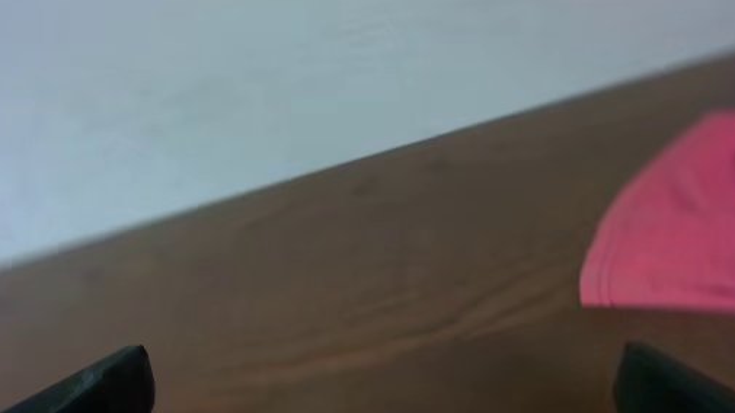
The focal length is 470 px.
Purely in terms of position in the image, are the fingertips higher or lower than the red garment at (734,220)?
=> The fingertips are lower in the image.
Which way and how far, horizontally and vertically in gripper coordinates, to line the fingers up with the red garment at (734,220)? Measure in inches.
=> Shift 10.0 inches to the right and 3.0 inches down.
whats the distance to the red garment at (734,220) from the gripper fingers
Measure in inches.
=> It's 14.0 inches.
